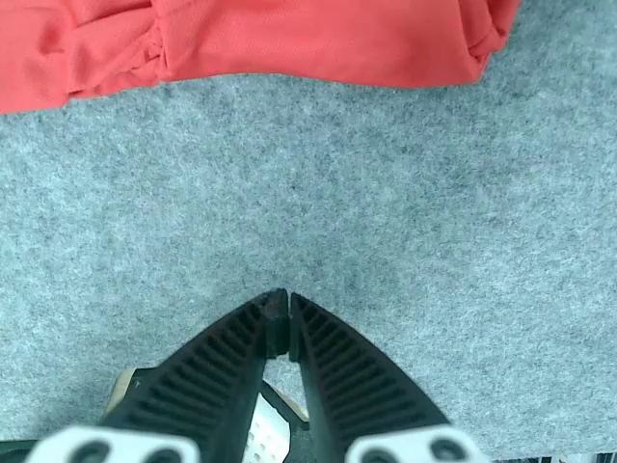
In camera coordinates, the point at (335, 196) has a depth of 22.0 centimeters.
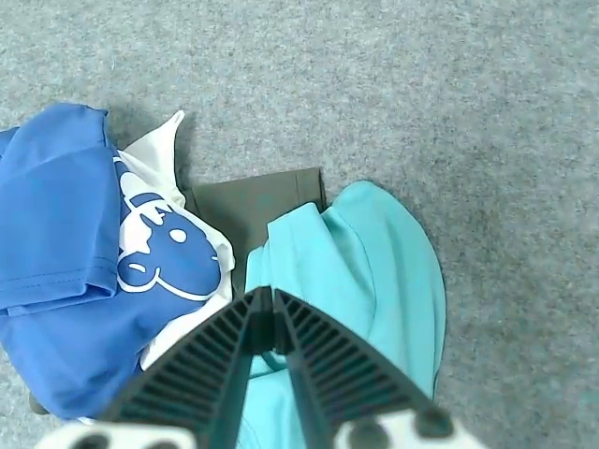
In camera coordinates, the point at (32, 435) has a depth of 31.4 centimeters.
